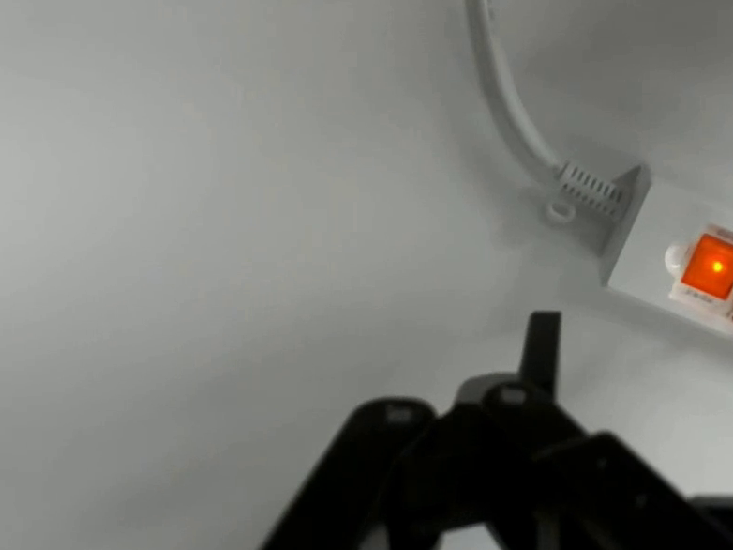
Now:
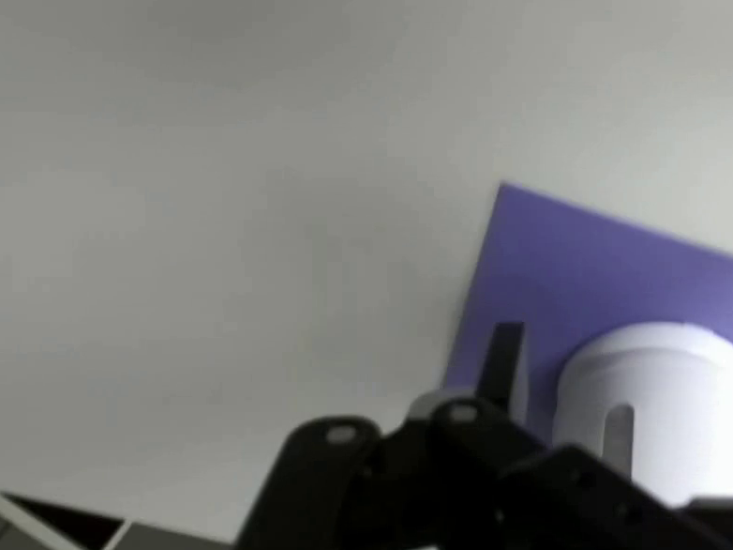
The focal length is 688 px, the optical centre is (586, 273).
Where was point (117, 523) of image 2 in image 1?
out of view
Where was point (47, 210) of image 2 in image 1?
out of view
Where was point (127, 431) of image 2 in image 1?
out of view
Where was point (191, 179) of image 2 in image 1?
out of view
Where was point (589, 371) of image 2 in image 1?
out of view
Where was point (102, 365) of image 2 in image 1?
out of view
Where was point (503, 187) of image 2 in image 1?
out of view
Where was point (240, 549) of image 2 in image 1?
on the gripper
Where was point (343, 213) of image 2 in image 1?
out of view
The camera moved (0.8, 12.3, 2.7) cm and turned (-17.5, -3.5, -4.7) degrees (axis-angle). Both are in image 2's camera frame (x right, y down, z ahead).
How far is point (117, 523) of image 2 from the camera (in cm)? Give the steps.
Match in image 1: out of view, so can't triangulate
Depth by eye ≈ 113.7 cm
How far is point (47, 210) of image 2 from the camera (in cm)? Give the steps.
Match in image 1: out of view, so can't triangulate
Depth by eye ≈ 43.1 cm
